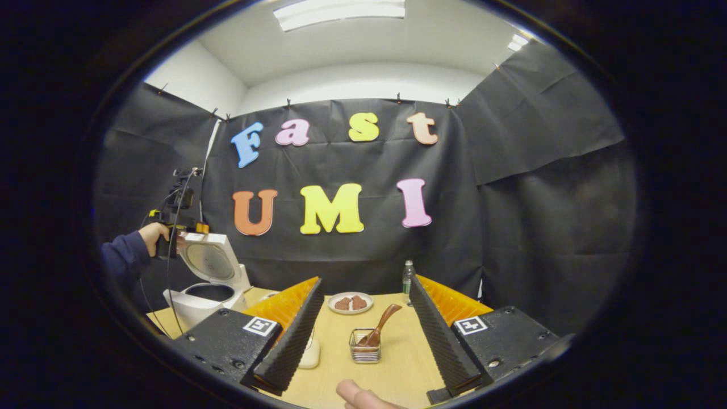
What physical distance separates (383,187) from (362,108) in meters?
0.648

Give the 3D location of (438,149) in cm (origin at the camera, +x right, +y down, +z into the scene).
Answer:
(46.1, -40.8, 100.7)

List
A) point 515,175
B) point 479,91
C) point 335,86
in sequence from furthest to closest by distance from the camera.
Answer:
point 335,86 → point 479,91 → point 515,175

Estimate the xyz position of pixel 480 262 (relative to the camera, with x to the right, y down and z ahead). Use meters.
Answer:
(0.730, 0.389, 0.911)

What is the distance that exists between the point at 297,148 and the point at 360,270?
2.927 ft

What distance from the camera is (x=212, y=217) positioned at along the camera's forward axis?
0.845m

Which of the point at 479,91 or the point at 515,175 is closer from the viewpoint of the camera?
the point at 515,175

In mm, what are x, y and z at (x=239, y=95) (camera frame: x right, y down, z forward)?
(-1465, -1498, 1315)

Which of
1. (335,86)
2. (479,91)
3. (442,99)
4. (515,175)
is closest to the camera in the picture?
(515,175)

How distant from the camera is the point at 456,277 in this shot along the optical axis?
0.921 m

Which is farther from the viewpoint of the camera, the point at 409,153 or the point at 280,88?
the point at 280,88

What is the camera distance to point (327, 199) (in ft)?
3.280

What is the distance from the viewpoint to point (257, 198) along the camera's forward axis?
95.5 centimetres

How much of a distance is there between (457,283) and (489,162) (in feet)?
2.766

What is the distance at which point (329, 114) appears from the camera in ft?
3.411

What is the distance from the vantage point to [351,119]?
1051mm

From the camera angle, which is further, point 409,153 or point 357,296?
point 409,153

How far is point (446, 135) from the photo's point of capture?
1.009m

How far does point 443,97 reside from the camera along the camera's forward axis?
1.105 metres

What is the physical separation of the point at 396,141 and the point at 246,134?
1.021 metres

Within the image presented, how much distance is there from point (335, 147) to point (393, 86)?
935mm

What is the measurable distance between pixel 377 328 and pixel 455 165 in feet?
3.460

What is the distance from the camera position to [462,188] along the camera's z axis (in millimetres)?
975
